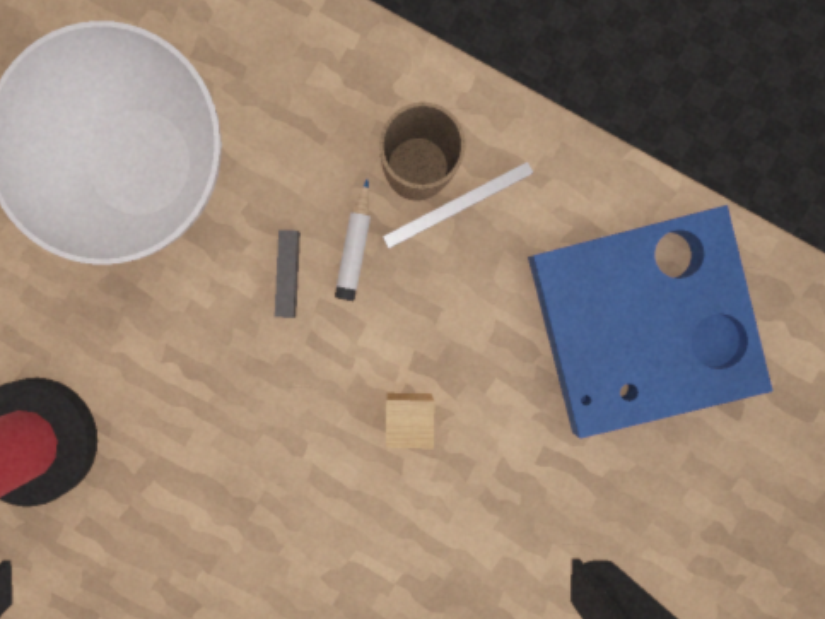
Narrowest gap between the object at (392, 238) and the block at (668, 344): 4.9 cm
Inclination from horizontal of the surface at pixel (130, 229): 51°
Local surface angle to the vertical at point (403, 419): 90°
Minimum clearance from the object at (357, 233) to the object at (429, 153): 1.2 cm
